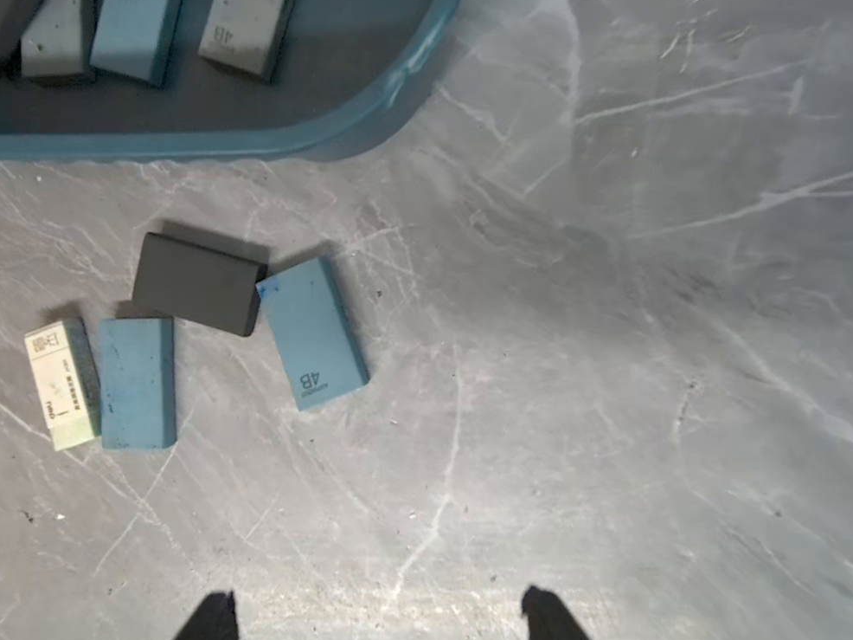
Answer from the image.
1. Which way, left or right in the camera view, would the black eraser @ (195, 285) need to slide to close the horizontal gap with the cream wrapped eraser @ (60, 384)?
left
2. After mirroring the image left-to-right, on which side of the gripper, right or left, would the cream wrapped eraser @ (60, 384) sit?
right
3. Counting pixel rows from the top of the image, which of the black eraser @ (195, 285) or the plain blue eraser @ (137, 384) has the higher row index?
the plain blue eraser
4. To slide the plain blue eraser @ (137, 384) away from the centre of the photo, which side of it should you push on, right or left?
right
5. If the image were displayed upside down on a monitor, which of the plain blue eraser @ (137, 384) or the black eraser @ (195, 285) would a viewer see further up the screen?
the plain blue eraser
6. In a top-bottom mirrored copy of this photo, which side shows the black eraser @ (195, 285), left or right?
left
